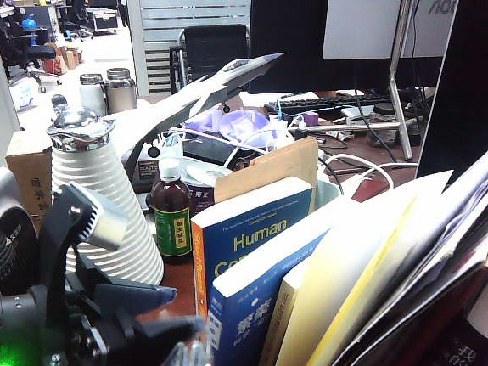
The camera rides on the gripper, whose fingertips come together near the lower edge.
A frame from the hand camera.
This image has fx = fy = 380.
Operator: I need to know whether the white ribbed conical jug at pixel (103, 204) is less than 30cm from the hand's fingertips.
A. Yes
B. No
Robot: A
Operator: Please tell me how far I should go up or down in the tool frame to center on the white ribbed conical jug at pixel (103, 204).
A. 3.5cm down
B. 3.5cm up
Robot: A
